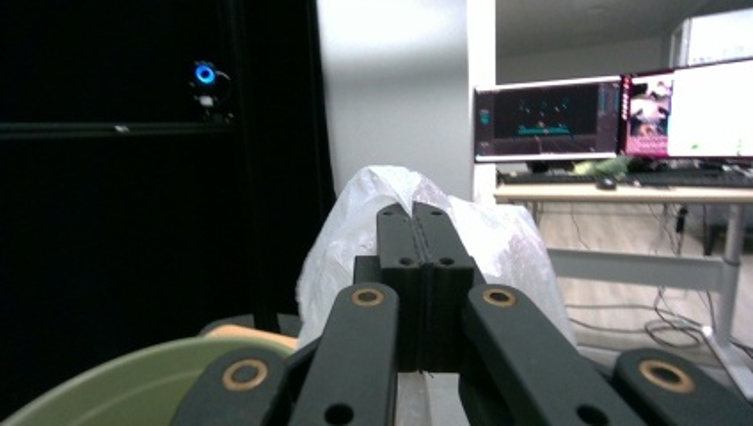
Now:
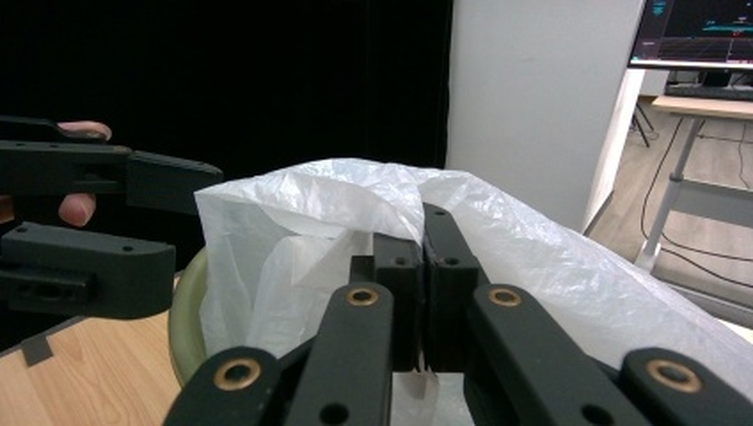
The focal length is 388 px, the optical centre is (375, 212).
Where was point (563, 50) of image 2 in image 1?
[423, 154]
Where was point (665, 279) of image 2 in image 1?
hidden
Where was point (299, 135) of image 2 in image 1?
[186, 257]
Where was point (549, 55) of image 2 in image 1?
[413, 159]
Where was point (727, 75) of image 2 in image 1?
[545, 165]
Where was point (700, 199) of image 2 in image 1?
[556, 263]
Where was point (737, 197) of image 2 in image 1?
[580, 258]
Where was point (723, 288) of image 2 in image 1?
[593, 337]
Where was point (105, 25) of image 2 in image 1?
out of view
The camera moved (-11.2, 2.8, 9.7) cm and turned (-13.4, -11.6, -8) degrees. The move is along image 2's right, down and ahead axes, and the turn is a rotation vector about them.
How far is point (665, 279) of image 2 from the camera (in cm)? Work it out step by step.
Same point in image 1: hidden, so can't triangulate
Estimated depth: about 159.2 cm
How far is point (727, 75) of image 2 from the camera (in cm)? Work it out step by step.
Same point in image 1: (545, 165)
Lens distortion: small
Without the rotation = (545, 165) rotated by (13.4, 11.6, 8) degrees = (676, 92)
Disparity in x = 676 - 727 = -51 px
Pixels from centre = 676 - 375 = 301 px
Depth = (focal length * move right - pixels from centre * move ahead) / disparity = (388 * (-11.2) - 301 * 9.7) / (-51) = (-4345.6 - 2919.7) / (-51) = -7265.3 / (-51) = 142.5 cm
